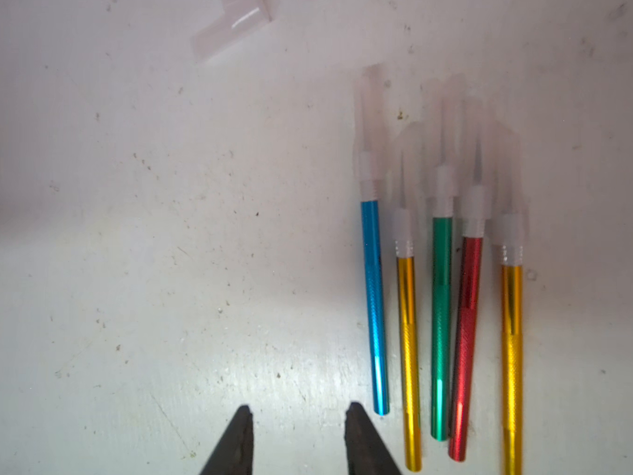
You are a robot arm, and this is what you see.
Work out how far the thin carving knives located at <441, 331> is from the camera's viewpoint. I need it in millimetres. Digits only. 142
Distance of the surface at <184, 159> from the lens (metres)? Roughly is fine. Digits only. 0.17
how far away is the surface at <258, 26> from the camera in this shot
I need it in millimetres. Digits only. 156
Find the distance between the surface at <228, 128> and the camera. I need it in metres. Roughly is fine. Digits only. 0.16
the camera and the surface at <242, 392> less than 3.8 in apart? no
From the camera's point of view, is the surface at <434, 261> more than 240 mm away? no
